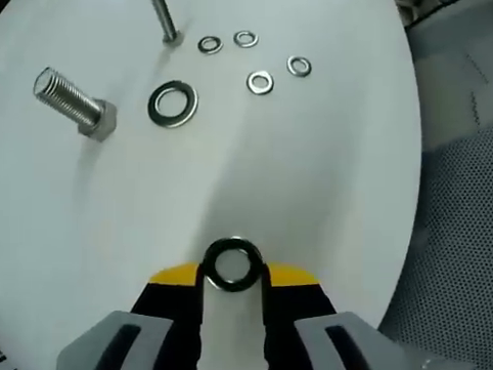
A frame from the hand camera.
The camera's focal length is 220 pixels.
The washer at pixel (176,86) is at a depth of 14.4 cm.
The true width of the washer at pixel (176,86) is 3.5 cm.
